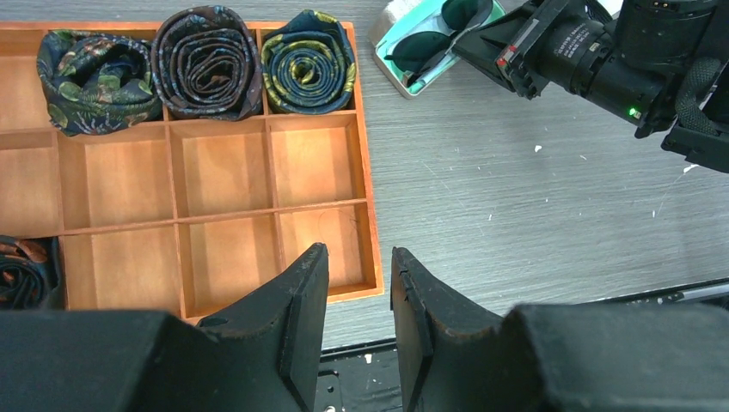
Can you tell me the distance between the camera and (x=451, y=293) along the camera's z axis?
0.304 feet

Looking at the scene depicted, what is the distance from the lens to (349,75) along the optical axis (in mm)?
335

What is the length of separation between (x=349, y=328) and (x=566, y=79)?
0.31 meters

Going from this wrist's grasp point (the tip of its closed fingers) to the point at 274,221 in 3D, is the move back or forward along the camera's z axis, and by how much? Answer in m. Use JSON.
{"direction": "forward", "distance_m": 0.219}

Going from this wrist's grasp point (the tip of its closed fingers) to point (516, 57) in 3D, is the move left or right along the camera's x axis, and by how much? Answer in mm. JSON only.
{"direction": "right", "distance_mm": 136}

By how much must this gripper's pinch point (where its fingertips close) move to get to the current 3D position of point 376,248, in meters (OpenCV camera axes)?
(0.014, 0.019, 0.195)

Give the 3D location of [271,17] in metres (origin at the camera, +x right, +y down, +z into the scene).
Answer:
(-0.097, -0.199, 0.384)

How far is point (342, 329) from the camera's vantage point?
1.250 feet

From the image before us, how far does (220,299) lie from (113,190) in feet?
0.47

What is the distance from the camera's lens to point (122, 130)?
0.32m

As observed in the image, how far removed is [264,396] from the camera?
0.06 m

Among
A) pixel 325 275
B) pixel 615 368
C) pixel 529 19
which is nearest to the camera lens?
pixel 615 368

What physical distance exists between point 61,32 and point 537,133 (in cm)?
47.6

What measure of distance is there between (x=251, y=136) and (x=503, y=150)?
281mm

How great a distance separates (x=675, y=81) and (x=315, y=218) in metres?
0.31

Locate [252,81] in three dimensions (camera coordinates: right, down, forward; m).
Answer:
(-0.092, -0.104, 0.305)

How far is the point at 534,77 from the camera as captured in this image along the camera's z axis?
0.35m

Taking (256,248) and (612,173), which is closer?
(256,248)

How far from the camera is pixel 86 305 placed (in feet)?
1.02

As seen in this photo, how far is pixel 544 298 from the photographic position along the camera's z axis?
43.1 centimetres

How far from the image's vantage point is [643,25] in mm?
243

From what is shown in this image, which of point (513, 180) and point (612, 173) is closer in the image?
point (513, 180)

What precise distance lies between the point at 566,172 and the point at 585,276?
5.06 inches

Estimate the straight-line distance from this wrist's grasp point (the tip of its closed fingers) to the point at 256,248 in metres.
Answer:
0.24

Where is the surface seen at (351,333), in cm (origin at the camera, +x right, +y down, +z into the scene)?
(-1.3, 12.9, 38.2)

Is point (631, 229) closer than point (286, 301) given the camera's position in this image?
No

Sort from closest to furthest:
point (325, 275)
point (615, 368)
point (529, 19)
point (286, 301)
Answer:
point (615, 368) < point (286, 301) < point (325, 275) < point (529, 19)
